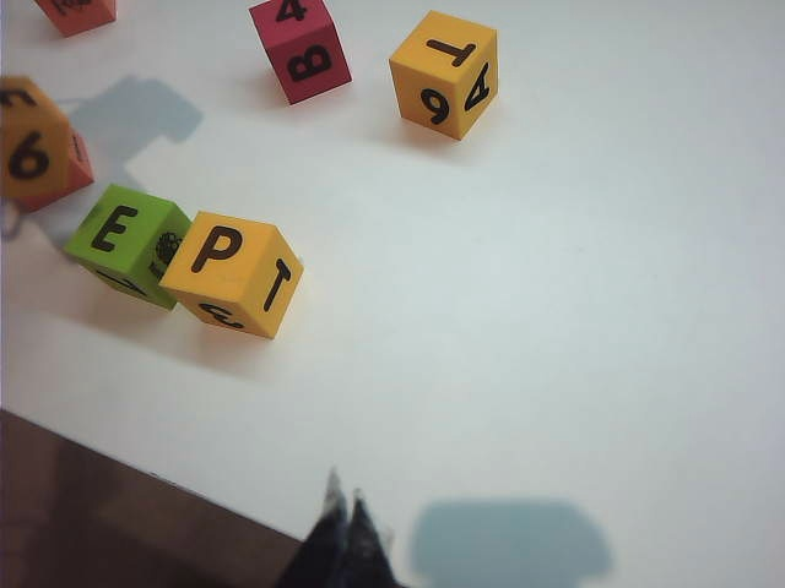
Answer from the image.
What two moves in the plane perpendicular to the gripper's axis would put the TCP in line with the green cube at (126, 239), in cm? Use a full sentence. To center the green cube at (126, 239) on the tool axis, the gripper moves 15.3 cm left and 6.1 cm down.
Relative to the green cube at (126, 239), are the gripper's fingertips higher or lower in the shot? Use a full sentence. The gripper's fingertips are lower in the shot.
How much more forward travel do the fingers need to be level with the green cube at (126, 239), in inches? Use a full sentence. In the pointing direction, the distance still to close between the jaws and the green cube at (126, 239) is 8.9 in.
